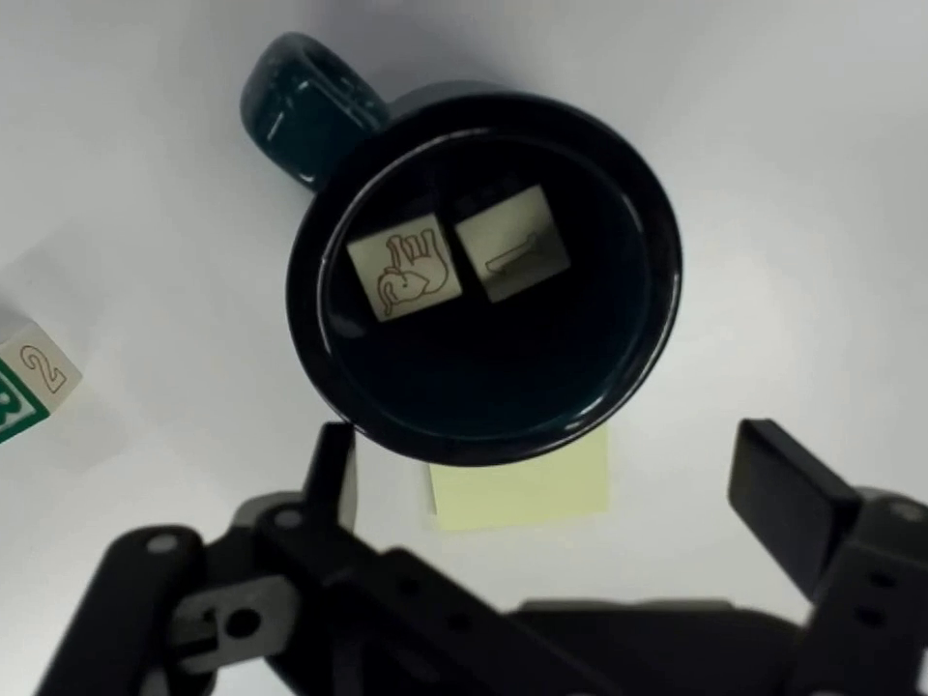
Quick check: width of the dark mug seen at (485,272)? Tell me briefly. 0.106 m
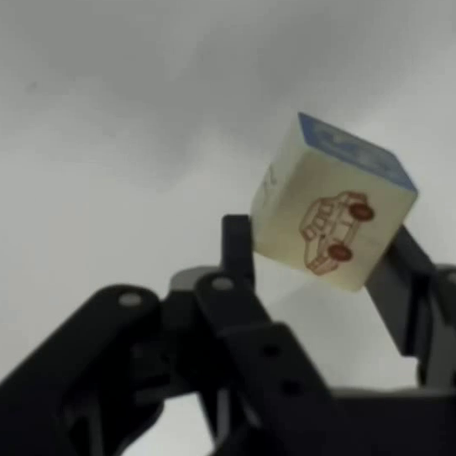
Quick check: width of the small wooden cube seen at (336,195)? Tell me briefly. 0.036 m
